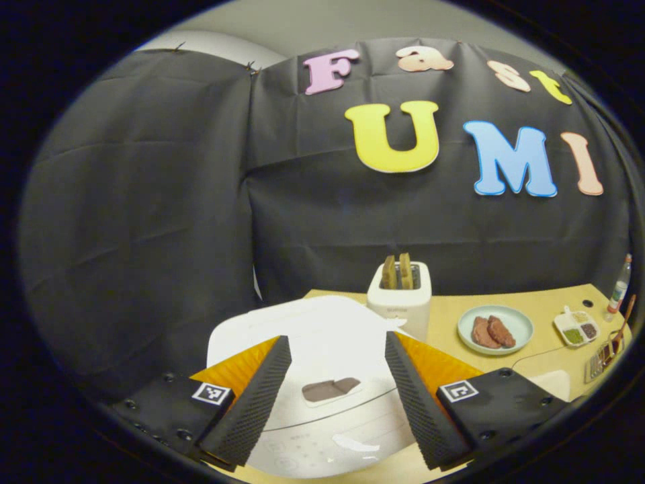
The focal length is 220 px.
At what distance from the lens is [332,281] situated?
88.9cm

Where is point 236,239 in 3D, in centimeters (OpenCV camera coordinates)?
(-40.5, -1.3, 94.6)

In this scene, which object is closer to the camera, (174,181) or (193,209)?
(174,181)

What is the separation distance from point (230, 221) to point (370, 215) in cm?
61.9

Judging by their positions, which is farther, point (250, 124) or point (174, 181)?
point (250, 124)

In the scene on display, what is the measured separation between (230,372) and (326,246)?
775mm

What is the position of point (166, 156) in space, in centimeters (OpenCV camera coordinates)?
(-62.3, -38.5, 61.6)

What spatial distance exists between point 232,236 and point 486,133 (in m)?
1.143

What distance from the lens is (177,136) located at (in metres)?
0.633

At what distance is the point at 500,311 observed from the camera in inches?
17.15

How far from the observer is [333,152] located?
76.3cm

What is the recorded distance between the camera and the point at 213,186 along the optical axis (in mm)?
833

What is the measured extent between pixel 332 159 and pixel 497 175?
2.015 ft

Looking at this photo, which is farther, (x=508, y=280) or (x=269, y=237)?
(x=269, y=237)

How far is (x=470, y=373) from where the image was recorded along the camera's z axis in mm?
69

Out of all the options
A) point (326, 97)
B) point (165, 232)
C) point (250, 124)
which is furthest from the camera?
point (250, 124)

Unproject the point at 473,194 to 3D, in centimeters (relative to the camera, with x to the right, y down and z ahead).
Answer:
(49.8, -18.3, 56.7)

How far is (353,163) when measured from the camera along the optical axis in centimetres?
73.7

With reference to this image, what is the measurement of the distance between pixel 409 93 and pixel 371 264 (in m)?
0.787

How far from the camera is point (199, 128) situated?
716mm

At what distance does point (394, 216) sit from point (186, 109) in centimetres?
104.7

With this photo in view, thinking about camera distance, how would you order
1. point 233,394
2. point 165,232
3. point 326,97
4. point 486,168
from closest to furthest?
point 233,394
point 486,168
point 165,232
point 326,97

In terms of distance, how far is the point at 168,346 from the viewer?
59.8 cm
